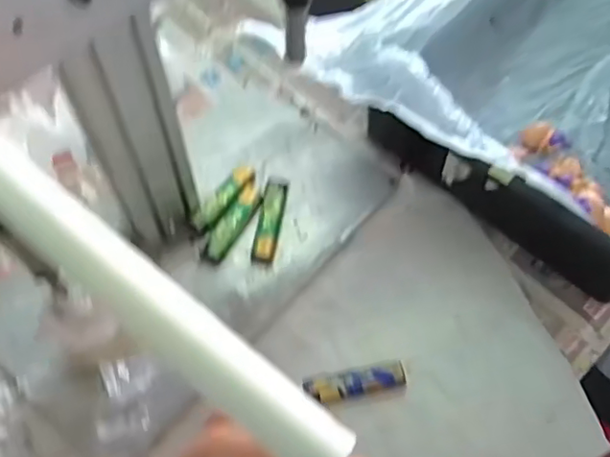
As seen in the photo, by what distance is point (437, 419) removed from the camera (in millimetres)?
454

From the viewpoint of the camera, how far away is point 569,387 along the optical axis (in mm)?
464

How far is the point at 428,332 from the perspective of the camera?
48.9 cm

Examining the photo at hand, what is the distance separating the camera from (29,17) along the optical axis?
0.914 feet

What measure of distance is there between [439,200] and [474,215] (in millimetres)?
34

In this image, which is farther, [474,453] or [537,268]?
[537,268]

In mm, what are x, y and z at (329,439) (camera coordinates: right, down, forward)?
(7, 62, 173)

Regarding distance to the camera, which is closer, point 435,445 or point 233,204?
point 435,445

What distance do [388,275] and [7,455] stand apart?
1.083 ft

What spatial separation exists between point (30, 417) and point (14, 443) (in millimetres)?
21

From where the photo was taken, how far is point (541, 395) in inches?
18.05

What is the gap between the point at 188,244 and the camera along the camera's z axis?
1.705 ft

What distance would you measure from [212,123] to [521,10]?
0.34m

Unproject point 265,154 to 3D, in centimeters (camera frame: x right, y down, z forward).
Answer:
(-3.9, -7.2, 57.3)

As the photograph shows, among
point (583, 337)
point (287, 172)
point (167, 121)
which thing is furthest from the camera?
point (287, 172)

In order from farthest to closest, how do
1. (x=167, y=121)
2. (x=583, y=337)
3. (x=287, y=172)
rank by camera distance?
(x=287, y=172) → (x=583, y=337) → (x=167, y=121)

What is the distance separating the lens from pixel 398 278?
0.51 m

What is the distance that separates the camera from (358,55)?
1.576 ft

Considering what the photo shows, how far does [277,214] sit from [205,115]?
14.6 centimetres

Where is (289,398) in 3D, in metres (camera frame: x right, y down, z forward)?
(-0.005, 0.052, 0.180)

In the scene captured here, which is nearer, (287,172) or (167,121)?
(167,121)

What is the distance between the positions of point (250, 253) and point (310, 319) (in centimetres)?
7.7

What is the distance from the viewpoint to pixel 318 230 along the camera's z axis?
52.9cm
